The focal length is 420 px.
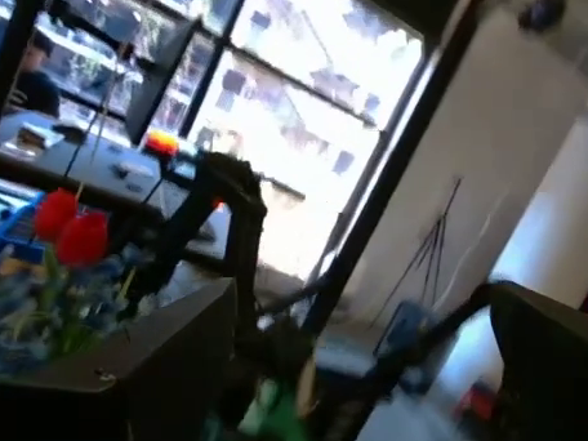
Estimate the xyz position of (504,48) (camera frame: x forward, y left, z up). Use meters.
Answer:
(2.568, -1.356, 1.108)

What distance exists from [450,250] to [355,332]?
912 millimetres

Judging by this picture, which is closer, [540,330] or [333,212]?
[540,330]

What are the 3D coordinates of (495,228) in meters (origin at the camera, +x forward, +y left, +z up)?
(2.922, -1.472, -0.061)

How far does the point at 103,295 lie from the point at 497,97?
2.883 metres

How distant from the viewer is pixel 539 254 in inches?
107.02

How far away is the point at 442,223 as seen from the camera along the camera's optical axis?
2.867 m

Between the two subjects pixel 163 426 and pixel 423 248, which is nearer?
pixel 163 426

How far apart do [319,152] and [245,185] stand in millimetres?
2184

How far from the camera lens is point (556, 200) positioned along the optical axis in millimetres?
2669

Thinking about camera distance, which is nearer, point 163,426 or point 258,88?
point 163,426

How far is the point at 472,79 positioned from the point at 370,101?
26.25 inches

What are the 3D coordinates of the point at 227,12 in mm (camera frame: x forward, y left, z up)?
(2508, 387, 1232)

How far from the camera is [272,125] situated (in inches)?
107.31

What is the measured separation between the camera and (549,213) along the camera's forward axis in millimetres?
2694

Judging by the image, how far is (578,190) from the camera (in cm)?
258.6

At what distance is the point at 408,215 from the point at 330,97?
94.9cm

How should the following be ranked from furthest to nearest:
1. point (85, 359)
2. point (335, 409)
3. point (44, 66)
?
point (44, 66) → point (335, 409) → point (85, 359)

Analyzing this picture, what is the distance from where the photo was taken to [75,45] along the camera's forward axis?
2.216 meters

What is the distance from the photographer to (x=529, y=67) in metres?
2.618

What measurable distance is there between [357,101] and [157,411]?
2.813m

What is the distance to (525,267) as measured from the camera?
9.093ft

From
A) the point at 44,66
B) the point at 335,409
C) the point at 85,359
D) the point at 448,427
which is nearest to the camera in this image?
the point at 85,359
